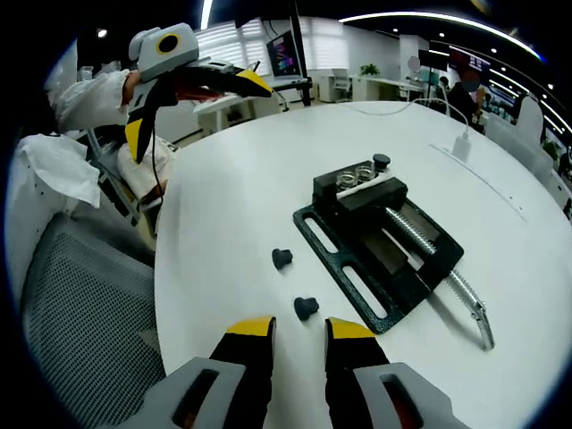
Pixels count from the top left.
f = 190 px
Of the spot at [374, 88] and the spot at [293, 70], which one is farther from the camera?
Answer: the spot at [374, 88]
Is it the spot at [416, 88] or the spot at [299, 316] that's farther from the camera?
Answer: the spot at [416, 88]
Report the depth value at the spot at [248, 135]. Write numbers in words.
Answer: forty-four centimetres
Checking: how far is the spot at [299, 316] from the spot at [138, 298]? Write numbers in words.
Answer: nineteen centimetres
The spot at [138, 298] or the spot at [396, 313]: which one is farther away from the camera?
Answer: the spot at [138, 298]
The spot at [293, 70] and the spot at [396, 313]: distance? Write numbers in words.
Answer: eighty-seven centimetres
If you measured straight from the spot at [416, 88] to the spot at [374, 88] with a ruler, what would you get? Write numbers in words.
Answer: eighty-eight centimetres
